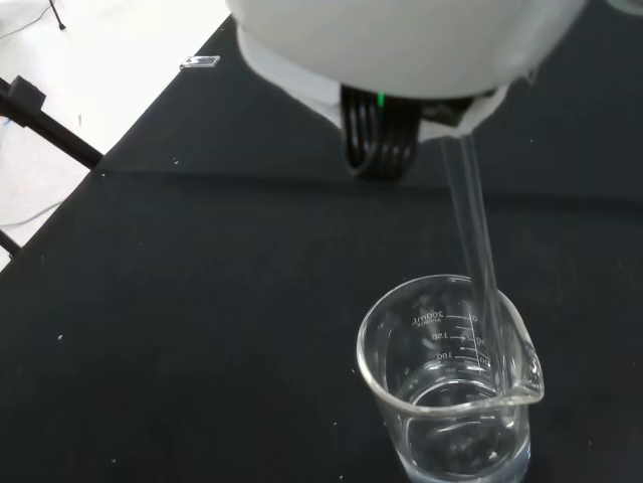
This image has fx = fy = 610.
Point (393, 311) is it farther from camera than point (227, 353)? Reply YES or NO.
NO
Does the gap between the lens and point (52, 459) exceed 90 cm? Reply YES or NO.
NO
what is distance of point (623, 411) to the camera
Measure in centimeters. Reply in plain English.
It's 30.9 cm away.
Depth check: is point (355, 207) in front of point (300, 112) from the camera's point of view? Reply YES or NO.
YES
how far is point (393, 311) from point (623, 411) in real life
Measure in centimeters. Reply in plain English.
roughly 13.4 cm
From the camera, how far is point (331, 192), in centimeters? Reply in plain English.
47.9 cm from the camera.
